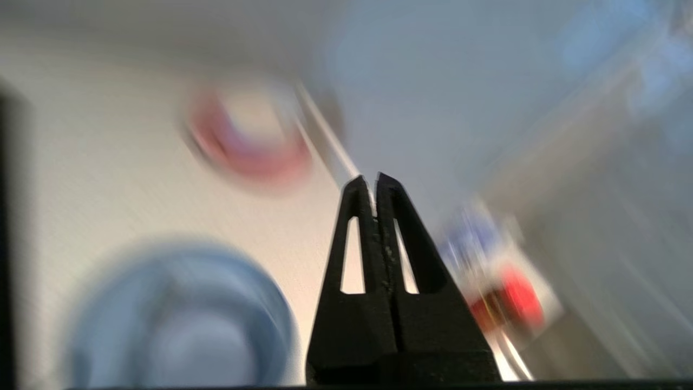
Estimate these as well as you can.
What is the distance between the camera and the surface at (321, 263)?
0.491 m
